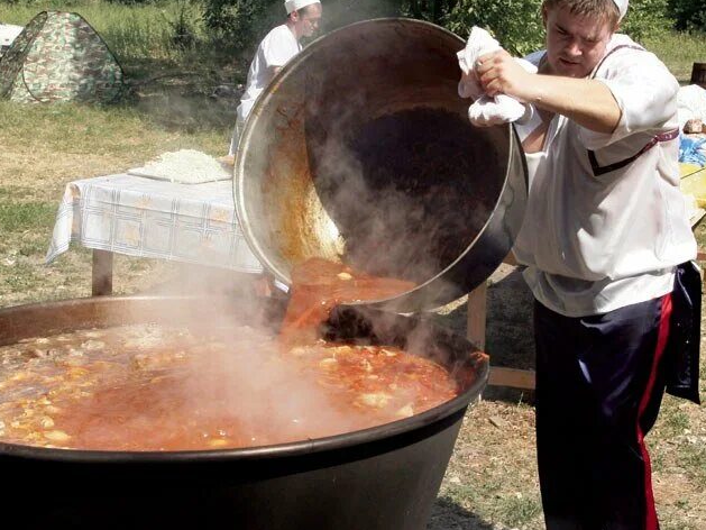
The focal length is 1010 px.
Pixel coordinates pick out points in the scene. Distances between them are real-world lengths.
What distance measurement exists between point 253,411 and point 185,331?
33.2 inches

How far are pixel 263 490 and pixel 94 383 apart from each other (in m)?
0.93

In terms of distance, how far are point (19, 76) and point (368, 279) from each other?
14.3m

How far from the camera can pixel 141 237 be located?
205 inches

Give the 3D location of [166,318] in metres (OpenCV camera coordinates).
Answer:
(-0.67, 0.19, 3.60)

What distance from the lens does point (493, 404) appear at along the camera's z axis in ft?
17.9

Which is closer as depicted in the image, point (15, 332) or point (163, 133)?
point (15, 332)

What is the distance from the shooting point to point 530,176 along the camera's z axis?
3.00 metres

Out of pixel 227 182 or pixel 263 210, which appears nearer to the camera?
pixel 263 210

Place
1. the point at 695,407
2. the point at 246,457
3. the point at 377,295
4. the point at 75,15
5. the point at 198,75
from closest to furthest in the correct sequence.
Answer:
the point at 246,457, the point at 377,295, the point at 695,407, the point at 75,15, the point at 198,75

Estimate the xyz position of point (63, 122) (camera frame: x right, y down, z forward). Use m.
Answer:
(-4.18, -2.05, 14.45)

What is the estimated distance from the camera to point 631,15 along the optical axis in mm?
15333

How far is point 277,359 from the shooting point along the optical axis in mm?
3208

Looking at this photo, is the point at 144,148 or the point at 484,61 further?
the point at 144,148

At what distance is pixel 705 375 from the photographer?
5.94 metres

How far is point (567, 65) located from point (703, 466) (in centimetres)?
268

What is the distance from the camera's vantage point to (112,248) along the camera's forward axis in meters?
5.27

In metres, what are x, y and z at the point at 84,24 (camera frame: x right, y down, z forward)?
(-4.56, -4.10, 17.01)

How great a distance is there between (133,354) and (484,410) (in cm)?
252

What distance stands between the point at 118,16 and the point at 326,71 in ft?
85.6

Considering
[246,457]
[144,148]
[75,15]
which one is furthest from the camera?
[75,15]

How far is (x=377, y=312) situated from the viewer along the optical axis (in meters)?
3.20

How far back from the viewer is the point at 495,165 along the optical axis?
300 centimetres
